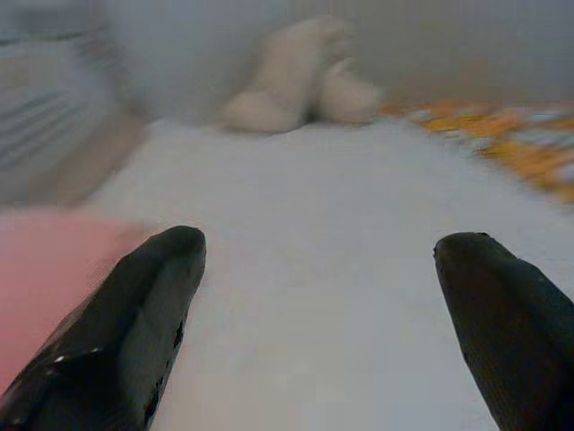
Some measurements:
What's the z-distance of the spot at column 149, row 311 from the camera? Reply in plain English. Depth: 6.7 centimeters.
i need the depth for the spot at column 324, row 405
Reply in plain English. Roughly 27.7 centimeters.
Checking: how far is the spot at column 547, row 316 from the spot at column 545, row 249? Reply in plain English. 50.6 centimeters
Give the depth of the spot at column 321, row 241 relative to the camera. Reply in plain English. Depth: 49.3 centimeters.
